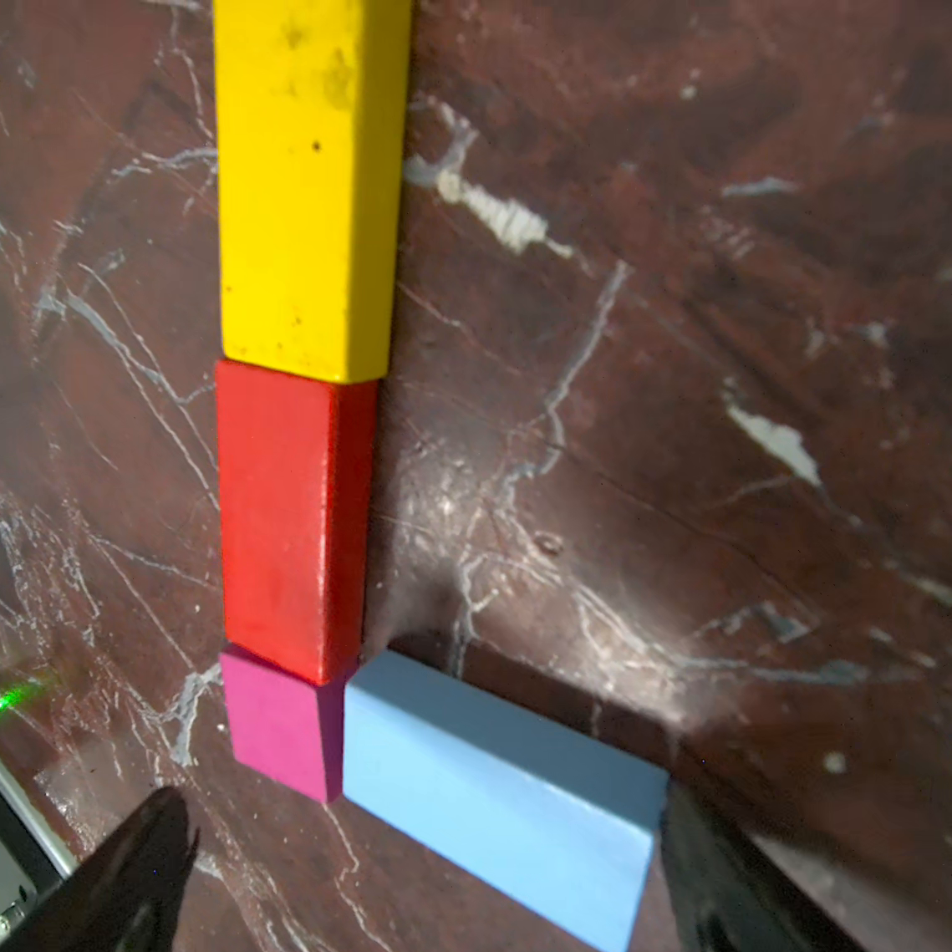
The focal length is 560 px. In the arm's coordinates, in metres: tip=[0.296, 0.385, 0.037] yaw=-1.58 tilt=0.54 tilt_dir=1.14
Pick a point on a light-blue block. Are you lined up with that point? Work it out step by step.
Light-blue block: at (498, 817)
Going straight down, the gripper lands at: (454, 770)
Gap right in the picture ≈ 0.009 m
Gap up in the picture ≈ -0.006 m
Picture right, in the arm's axes = (cos(yaw), sin(yaw)) = (cos(-1.58), sin(-1.58)) = (-0.009, -1.000)
Picture up, in the arm's axes = (-sin(yaw), cos(yaw)) = (1.000, -0.009)
Move = gap right · picture right + gap up · picture up = 0.009 · (-0.009, -1.000) + (-0.006) · (1.000, -0.009) = (-0.006, -0.009) m
Target = tip + move = (0.296, 0.385) + (-0.006, -0.009) = (0.290, 0.376) m
Length of the move = √((-0.006)² + (-0.009)²) = 0.011 m
Lined up (within 0.02 m)? 0.011 < 0.02, so yes
